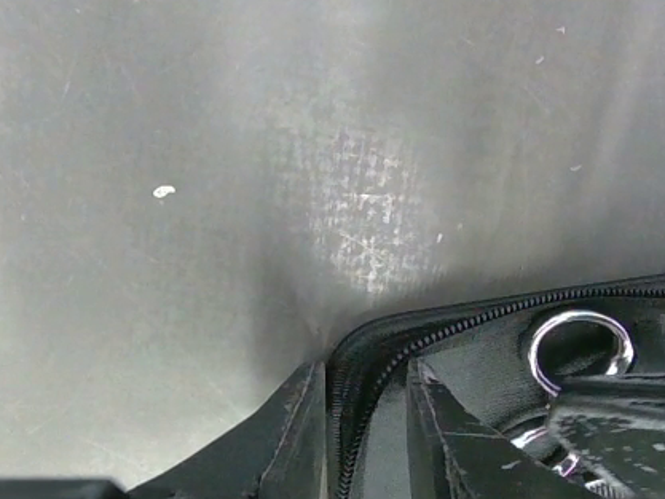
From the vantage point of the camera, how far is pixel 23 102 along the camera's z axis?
0.379 feet

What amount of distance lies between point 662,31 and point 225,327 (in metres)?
0.124

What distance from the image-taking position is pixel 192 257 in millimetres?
133

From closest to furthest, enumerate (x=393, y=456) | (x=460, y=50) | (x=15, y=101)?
(x=15, y=101) < (x=460, y=50) < (x=393, y=456)

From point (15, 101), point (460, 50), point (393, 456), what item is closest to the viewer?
point (15, 101)

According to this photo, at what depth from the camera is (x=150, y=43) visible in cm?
11.9

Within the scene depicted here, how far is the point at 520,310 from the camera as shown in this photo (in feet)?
0.512

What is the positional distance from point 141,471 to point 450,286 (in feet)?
0.282

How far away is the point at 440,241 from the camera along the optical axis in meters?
0.148

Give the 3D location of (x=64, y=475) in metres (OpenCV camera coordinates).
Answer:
(-0.061, 0.051, 0.139)

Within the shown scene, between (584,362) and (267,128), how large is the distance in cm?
10.4

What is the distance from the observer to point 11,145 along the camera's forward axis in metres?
0.117

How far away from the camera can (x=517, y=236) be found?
0.505 ft

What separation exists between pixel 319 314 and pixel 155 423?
4.5cm

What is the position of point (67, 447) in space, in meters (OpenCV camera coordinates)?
(-0.059, 0.044, 0.137)

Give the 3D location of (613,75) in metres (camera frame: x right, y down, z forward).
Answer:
(0.067, -0.041, 0.148)

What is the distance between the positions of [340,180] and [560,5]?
0.204 feet

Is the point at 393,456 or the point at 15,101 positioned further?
the point at 393,456

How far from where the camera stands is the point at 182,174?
127 millimetres

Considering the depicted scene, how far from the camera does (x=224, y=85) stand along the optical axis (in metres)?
0.124

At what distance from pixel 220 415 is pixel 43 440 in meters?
0.038

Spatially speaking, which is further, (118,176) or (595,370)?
(595,370)

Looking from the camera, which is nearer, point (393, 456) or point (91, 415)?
point (91, 415)
